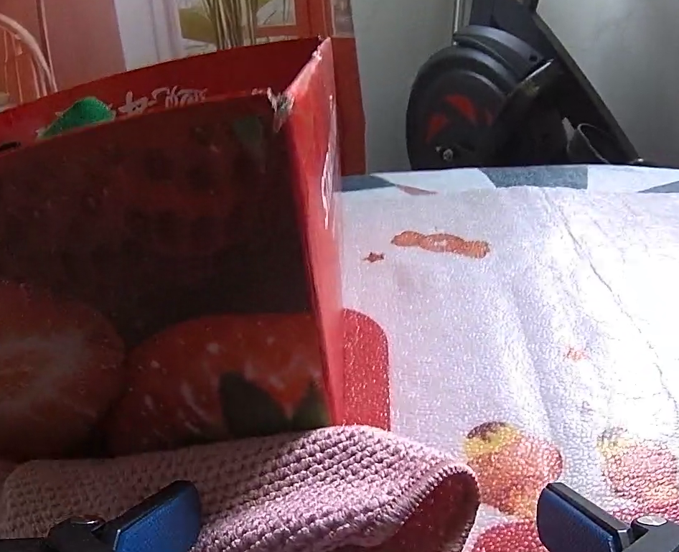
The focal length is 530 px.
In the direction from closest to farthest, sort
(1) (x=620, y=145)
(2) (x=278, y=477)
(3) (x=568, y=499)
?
(3) (x=568, y=499)
(2) (x=278, y=477)
(1) (x=620, y=145)

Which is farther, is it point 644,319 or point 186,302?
point 644,319

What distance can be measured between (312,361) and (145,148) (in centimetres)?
7.9

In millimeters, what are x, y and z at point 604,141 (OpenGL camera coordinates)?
(362, 200, -665)

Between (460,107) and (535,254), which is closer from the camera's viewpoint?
(535,254)

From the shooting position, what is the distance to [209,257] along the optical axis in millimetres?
141

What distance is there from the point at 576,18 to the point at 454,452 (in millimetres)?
1206

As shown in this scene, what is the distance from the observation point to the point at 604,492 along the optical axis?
0.16 m

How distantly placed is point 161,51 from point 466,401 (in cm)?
77.5

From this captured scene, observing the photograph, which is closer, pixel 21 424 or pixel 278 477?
pixel 278 477

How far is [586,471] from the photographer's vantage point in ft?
0.56

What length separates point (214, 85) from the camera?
13.23 inches

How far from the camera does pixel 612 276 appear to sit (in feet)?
0.94

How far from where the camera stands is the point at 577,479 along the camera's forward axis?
0.547ft

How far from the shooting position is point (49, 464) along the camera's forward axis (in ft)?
0.52

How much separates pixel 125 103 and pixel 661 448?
0.37 metres

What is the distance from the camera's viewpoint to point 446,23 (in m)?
1.29

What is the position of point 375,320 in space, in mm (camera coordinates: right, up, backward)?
(18, -22, -270)

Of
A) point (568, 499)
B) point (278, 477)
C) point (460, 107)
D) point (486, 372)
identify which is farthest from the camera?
point (460, 107)

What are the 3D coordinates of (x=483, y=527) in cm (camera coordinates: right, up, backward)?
(4.7, -8.1, -15.7)

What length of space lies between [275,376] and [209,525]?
0.05m

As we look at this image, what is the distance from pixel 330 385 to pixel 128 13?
786mm

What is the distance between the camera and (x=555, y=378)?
216 millimetres
